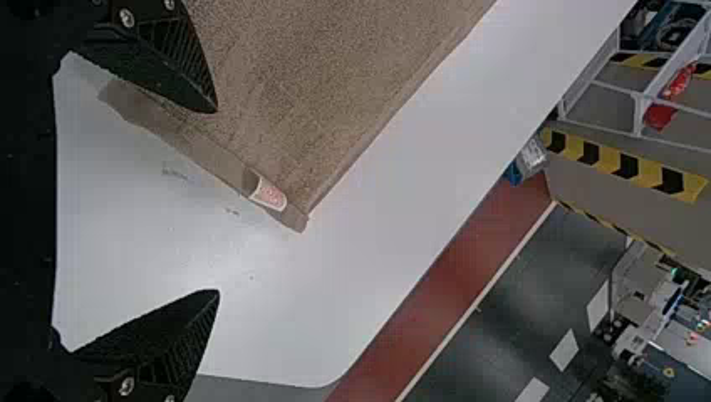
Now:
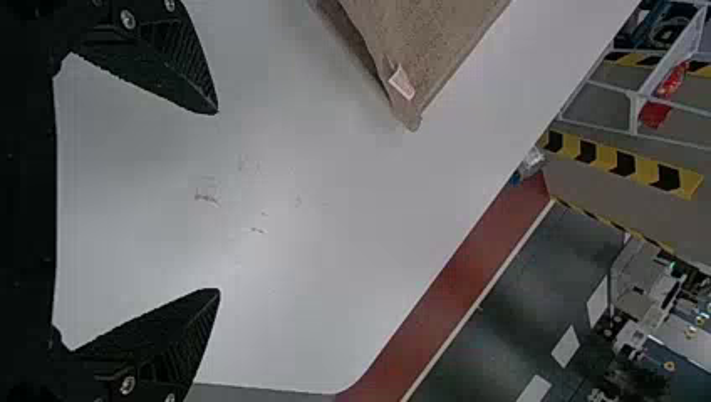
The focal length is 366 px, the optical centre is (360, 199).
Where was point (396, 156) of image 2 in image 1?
[383, 141]
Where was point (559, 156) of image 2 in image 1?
[561, 157]
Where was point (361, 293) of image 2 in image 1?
[346, 284]
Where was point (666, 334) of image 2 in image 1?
[666, 340]
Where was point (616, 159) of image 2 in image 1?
[619, 162]
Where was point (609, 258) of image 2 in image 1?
[610, 262]
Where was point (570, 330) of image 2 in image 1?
[570, 334]
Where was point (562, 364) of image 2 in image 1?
[561, 367]
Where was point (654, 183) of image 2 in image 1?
[657, 186]
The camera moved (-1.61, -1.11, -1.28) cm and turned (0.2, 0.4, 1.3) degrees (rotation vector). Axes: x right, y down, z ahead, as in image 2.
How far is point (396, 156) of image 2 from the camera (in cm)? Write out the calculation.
Match in image 1: (383, 141)
Lens distortion: small
Corrected for the turn = (383, 141) rotated by (-0.2, -0.4, -1.3) degrees = (379, 142)
Shift in x = 379 - 396 = -17 px
Pixels from centre = 379 - 360 = 19 px
Depth = (focal length · move right - pixels from centre · move ahead) / shift = (366 · (-1.61) - 19 · (-1.28)) / (-17) = (-589.26 - (-24.32)) / (-17) = -564.94 / (-17) = 33.2 cm
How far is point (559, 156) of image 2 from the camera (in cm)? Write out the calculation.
Match in image 1: (561, 157)
Lens distortion: small
Corrected for the turn = (561, 157) rotated by (-0.2, -0.4, -1.3) degrees = (557, 154)
Shift in x = 557 - 559 = -2 px, too small to triangulate
Estimated depth ≈ 216.3 cm
